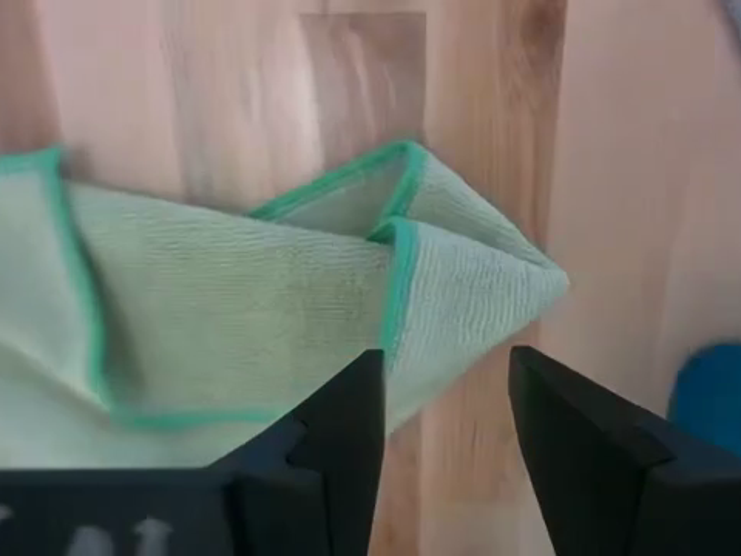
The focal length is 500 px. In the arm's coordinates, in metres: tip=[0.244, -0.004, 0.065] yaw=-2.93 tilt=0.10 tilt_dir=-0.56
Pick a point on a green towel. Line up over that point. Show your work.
Green towel: pixel (409, 278)
Going straight down, the gripper lands at: (443, 307)
Error right in the picture ≈ -0.010 m
Error up in the picture ≈ 0.009 m
Picture right, in the arm's axes = (cos(yaw), sin(yaw)) = (cos(-2.93), sin(-2.93)) = (-0.978, -0.210)
Picture up, in the arm's axes = (-sin(yaw), cos(yaw)) = (0.210, -0.978)
Move = error right · picture right + error up · picture up = -0.010 · (-0.978, -0.210) + 0.009 · (0.210, -0.978) = (0.012, -0.007) m
New position = tip + move = (0.244, -0.004) + (0.012, -0.007) = (0.256, -0.011) m
Distance to move = √(0.012² + (-0.007)²) = 0.014 m
Lined up before the move (within 0.02 m)? 0.014 < 0.02, so yes
